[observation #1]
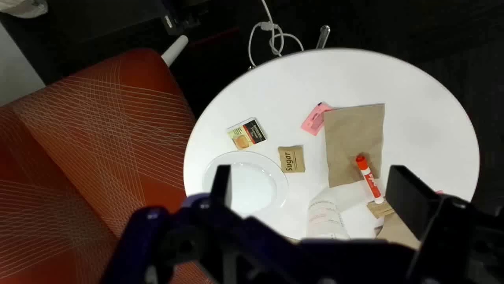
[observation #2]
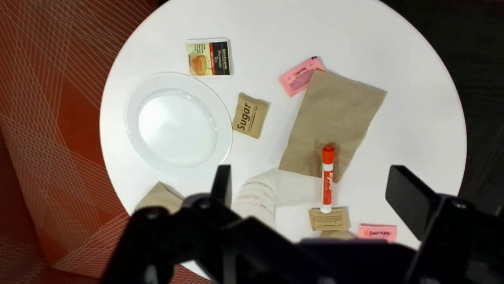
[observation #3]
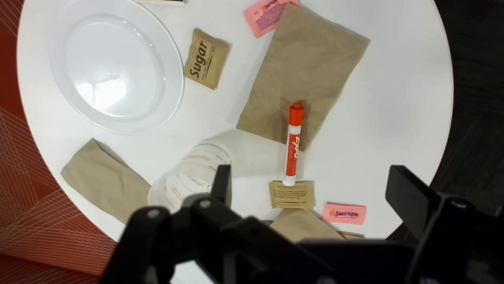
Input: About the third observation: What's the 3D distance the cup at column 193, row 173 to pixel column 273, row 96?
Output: approx. 14.1 centimeters
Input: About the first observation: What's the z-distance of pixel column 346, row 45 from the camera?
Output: approx. 122.7 centimeters
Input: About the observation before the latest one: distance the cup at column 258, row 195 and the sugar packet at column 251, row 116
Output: approx. 12.3 centimeters
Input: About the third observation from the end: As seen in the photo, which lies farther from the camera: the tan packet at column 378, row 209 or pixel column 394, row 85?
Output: the tan packet at column 378, row 209
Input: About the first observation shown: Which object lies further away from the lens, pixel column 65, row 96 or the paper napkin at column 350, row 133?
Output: pixel column 65, row 96
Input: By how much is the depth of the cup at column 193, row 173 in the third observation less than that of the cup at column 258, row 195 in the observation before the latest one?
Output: 12.4 centimeters
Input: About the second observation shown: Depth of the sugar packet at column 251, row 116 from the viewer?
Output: approx. 44.4 centimeters
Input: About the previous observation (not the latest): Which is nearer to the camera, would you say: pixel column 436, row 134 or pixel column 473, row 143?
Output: pixel column 436, row 134
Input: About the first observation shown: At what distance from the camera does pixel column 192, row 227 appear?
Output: approx. 11.1 centimeters
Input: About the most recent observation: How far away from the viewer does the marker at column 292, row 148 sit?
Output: approx. 38.9 centimeters
